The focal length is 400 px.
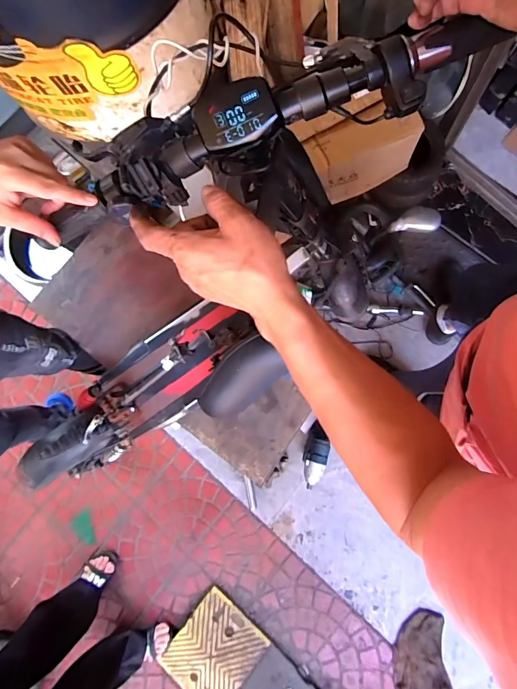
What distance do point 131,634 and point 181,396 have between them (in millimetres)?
920

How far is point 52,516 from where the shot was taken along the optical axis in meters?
1.626

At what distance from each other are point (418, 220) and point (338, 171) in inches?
17.09

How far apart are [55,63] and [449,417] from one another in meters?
0.929

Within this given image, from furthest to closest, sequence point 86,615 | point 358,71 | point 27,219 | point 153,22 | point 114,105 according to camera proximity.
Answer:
point 86,615, point 114,105, point 153,22, point 27,219, point 358,71

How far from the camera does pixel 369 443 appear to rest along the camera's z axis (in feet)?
1.115

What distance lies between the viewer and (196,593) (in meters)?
1.472

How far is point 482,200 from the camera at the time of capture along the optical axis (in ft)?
4.217

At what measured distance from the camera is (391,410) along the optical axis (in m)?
0.344

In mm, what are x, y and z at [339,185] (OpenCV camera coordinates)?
(248, -479, 1090)

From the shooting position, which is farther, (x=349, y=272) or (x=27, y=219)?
(x=349, y=272)

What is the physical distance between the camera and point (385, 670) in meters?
1.308

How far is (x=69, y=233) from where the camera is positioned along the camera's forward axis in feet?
1.520

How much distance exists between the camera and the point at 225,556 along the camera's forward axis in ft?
4.780

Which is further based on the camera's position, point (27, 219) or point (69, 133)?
point (69, 133)

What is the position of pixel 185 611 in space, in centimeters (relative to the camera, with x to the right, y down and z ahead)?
(-21.2, 83.8, 146.7)

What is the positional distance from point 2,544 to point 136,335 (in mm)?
974

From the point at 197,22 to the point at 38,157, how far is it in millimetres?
650

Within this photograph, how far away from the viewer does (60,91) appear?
2.698 ft

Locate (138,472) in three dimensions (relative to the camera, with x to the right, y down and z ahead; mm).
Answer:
(-384, 410, 1491)

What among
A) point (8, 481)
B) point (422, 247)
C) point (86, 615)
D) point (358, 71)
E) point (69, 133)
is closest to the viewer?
point (358, 71)

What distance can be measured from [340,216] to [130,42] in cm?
82.3

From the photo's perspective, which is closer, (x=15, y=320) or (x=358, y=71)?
(x=358, y=71)
